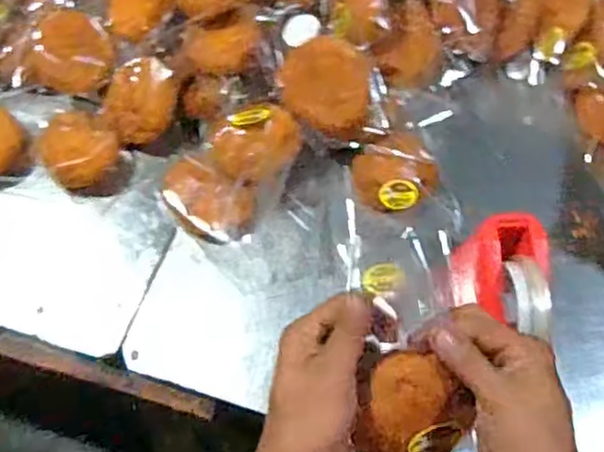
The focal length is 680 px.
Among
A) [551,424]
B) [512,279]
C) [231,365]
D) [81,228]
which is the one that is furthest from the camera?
[81,228]

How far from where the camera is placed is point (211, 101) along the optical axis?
747mm

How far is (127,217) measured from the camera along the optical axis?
0.767 metres

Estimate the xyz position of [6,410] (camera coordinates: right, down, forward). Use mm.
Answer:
(-624, 389, 1439)

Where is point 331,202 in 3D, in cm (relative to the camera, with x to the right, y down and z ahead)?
(3.2, -2.7, 75.6)

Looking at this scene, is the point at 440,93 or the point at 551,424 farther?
the point at 440,93

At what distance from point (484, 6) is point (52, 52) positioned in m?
0.501

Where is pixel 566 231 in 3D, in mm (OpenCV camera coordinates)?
(292, 6, 745)

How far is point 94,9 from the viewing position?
81.0 cm

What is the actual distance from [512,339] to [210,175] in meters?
0.402

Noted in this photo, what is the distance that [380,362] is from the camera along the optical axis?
42.7cm

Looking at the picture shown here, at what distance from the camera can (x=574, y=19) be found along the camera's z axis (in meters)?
0.790

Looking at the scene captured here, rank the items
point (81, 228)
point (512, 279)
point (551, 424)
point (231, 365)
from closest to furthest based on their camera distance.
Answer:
point (551, 424) → point (512, 279) → point (231, 365) → point (81, 228)

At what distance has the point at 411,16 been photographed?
2.527 feet

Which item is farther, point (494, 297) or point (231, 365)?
point (231, 365)

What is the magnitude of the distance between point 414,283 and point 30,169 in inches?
17.57

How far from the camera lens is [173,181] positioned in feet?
2.431

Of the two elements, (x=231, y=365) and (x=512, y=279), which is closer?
(x=512, y=279)

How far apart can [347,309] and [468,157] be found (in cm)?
44.9

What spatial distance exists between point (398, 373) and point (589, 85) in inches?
20.35

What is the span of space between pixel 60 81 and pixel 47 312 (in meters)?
0.259

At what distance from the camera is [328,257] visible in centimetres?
73.1

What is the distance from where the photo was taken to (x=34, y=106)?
0.805 metres
